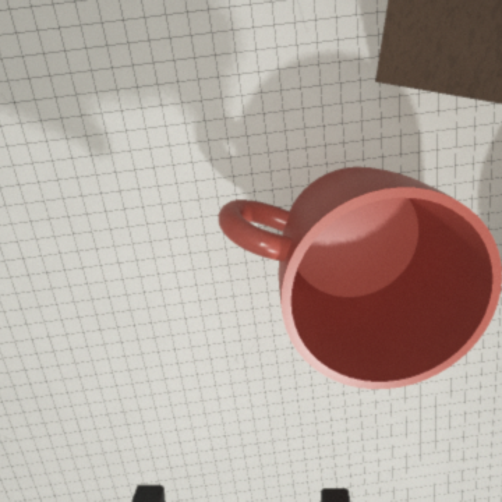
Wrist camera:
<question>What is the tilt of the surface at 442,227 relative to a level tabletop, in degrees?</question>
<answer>84</answer>
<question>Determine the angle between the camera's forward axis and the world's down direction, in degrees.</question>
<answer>21</answer>
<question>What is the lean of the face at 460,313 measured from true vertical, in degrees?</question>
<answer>2</answer>
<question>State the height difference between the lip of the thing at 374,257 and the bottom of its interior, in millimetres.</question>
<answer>64</answer>
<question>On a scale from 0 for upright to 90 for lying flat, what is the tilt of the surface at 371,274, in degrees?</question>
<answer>90</answer>
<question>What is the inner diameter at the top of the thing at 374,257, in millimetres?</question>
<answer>76</answer>
